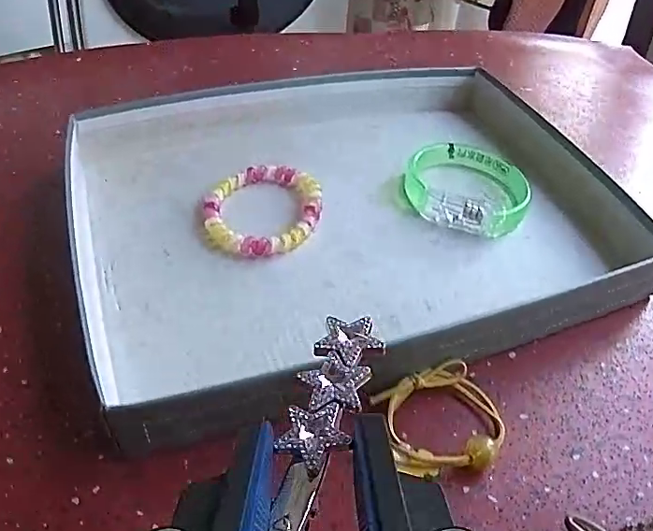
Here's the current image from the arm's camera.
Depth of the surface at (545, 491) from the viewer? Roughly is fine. 8 in
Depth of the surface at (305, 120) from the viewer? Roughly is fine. 15 in
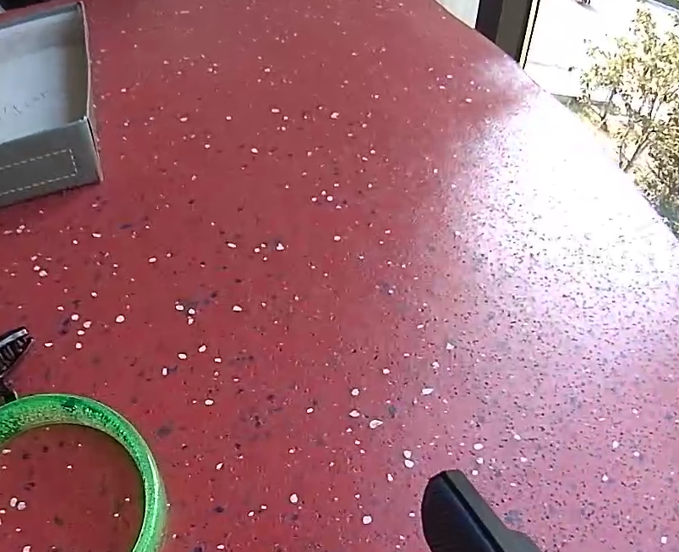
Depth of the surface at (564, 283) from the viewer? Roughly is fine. 9 in
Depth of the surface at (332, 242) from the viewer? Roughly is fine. 9 in
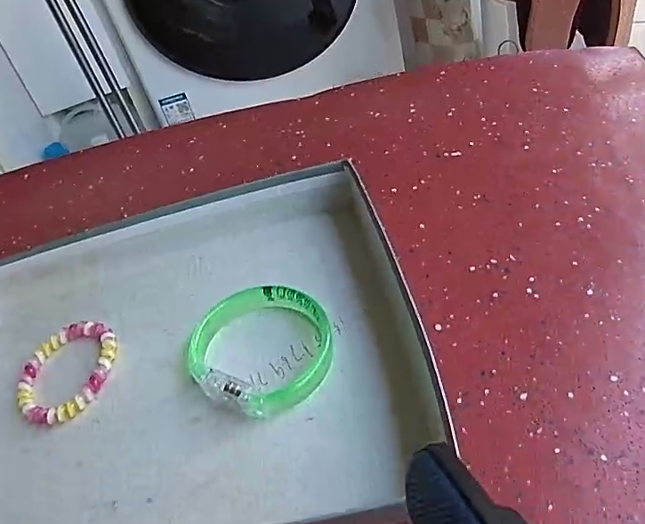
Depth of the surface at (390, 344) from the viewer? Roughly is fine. 11 in
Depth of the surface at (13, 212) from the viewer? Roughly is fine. 17 in
